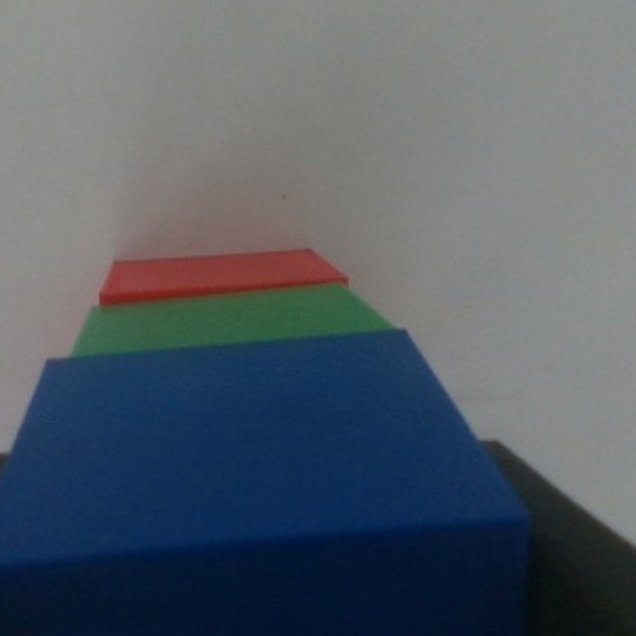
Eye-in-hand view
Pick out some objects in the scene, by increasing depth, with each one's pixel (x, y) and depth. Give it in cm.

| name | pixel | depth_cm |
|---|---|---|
| green block | [305, 311] | 19.6 |
| red block | [222, 273] | 22.3 |

